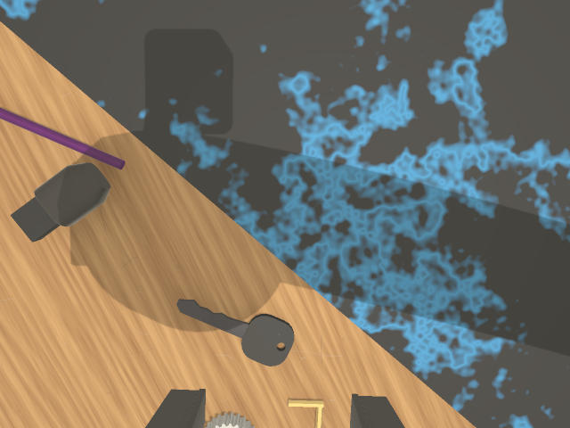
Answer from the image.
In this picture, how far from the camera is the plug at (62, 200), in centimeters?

That's 15.6 cm.

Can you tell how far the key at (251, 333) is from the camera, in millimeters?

About 177 mm.

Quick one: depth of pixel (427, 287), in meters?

About 0.179 m.

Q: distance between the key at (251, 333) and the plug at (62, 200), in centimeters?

They're about 9.7 cm apart.

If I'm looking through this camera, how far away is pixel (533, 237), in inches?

Maybe 7.0 in.

